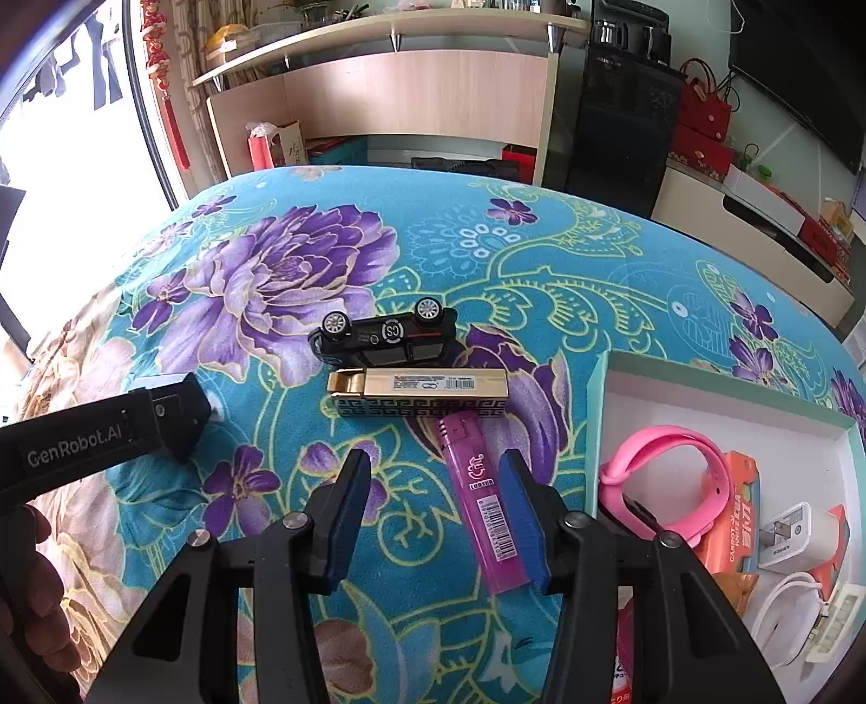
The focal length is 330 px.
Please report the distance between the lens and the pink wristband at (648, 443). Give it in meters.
0.101 m

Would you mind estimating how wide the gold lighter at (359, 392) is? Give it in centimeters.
2.2 cm

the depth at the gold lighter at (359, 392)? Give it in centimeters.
14.4 cm

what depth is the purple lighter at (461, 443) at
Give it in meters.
0.138 m

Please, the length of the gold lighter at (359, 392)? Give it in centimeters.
8.0 cm

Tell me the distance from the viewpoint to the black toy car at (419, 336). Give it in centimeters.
15.0 cm

